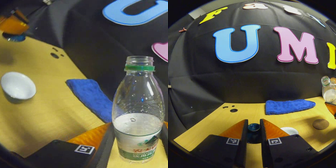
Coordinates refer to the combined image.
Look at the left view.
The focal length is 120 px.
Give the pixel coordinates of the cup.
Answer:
[17,85]

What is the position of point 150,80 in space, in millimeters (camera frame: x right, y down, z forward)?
(65, -5, 102)

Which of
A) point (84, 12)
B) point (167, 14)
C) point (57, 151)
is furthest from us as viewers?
point (84, 12)

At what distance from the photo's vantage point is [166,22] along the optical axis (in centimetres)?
38.8

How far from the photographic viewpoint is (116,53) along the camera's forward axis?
0.550 metres

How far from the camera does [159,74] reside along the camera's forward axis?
0.424 metres

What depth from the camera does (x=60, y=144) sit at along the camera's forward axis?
89 millimetres

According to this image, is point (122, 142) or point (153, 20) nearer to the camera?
point (122, 142)

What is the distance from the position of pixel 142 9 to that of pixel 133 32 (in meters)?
0.174

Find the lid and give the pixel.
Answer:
(14,37)

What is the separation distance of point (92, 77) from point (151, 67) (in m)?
0.546

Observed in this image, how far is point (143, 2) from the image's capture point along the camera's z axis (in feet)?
1.457

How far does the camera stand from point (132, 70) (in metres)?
0.109

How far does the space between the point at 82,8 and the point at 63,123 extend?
0.737 m

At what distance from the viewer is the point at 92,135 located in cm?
11.5

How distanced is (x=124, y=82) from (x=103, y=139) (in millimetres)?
71

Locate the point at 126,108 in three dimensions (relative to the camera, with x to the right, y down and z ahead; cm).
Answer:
(4.2, 2.7, 10.8)

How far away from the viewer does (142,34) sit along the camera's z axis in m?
0.462

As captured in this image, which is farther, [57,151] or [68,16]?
[68,16]
